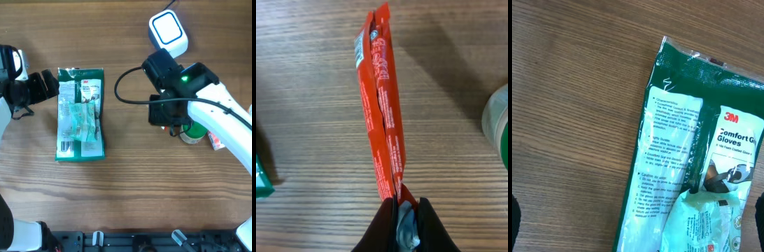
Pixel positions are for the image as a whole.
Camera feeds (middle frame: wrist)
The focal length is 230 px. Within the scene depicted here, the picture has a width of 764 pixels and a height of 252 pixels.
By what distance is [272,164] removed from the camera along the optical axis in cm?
25.8

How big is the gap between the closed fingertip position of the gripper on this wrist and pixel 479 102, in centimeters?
13.9

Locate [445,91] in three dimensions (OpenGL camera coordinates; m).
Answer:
(0.057, 0.031, -0.198)

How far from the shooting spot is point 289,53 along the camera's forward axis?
21.4 cm

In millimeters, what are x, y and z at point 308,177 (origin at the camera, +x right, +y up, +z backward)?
(-78, -56, -255)

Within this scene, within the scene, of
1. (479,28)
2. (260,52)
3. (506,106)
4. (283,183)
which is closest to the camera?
(506,106)

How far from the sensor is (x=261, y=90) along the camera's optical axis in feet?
0.759

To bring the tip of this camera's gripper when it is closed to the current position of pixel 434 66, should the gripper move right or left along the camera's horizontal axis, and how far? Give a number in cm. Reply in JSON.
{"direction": "right", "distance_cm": 3.5}

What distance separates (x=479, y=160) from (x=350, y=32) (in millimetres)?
167

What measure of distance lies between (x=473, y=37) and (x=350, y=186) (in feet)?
0.620

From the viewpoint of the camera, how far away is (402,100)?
209 mm

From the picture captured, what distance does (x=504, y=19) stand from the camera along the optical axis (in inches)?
6.73

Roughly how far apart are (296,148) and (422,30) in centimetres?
17.0

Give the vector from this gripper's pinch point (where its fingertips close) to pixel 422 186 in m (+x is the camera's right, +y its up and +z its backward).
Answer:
(0.032, -0.029, -0.140)

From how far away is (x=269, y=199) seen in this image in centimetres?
27.5

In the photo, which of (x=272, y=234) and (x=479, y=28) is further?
(x=272, y=234)

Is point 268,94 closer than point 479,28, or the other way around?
point 479,28

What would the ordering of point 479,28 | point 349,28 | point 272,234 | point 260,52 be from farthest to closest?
point 272,234, point 260,52, point 349,28, point 479,28

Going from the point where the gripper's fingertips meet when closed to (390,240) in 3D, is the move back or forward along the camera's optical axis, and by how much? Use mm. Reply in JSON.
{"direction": "back", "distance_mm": 27}

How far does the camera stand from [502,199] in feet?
0.727

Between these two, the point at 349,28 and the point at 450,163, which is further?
the point at 450,163

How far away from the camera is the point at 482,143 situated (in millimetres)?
206

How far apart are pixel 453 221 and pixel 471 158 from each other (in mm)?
78

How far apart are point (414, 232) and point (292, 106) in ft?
0.618

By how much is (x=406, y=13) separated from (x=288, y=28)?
10.4 centimetres

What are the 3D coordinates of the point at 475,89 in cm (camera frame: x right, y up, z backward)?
(8.3, 3.3, -19.2)

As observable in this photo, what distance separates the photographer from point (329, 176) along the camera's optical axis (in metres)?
0.250
